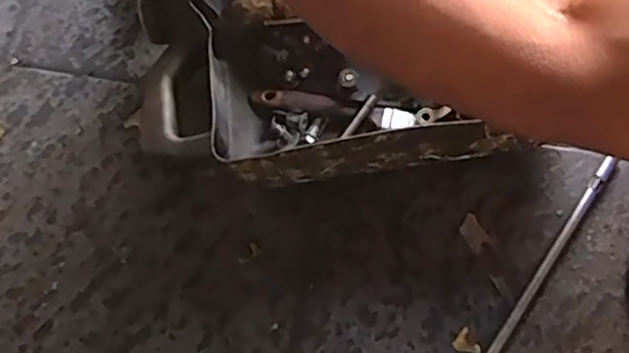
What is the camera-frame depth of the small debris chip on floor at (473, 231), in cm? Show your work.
Edges: (463, 219), (484, 249)
Real span parallel to the image plane: about 2.9 cm
Span in pixels = sqrt((484 - 463)^2 + (249 - 219)^2) = 37 px
Focal length: about 610 px
Depth = focal length * real span / span in pixels = 610 * 2.9 / 37 = 47.8 cm
